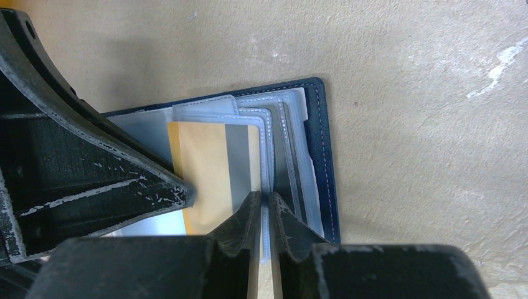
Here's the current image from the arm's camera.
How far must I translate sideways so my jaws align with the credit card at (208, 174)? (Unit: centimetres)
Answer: Left: 3.4 centimetres.
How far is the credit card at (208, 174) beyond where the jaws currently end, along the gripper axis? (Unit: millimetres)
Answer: 18 millimetres.
